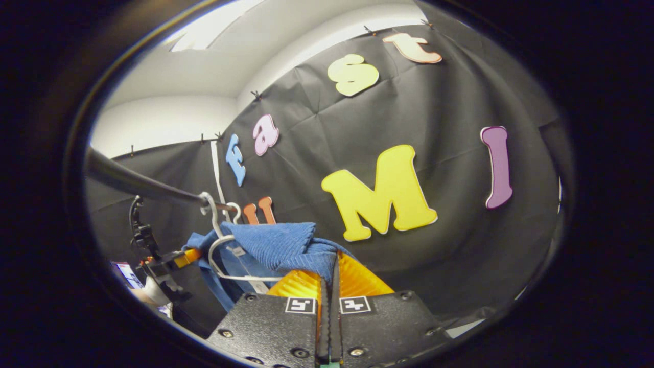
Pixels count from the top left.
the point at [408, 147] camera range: 47.0 cm
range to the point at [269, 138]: 80.4 cm
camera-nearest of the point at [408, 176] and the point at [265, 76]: The point at [408, 176]
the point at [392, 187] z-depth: 50.5 cm
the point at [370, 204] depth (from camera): 54.7 cm
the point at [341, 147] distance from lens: 61.1 cm
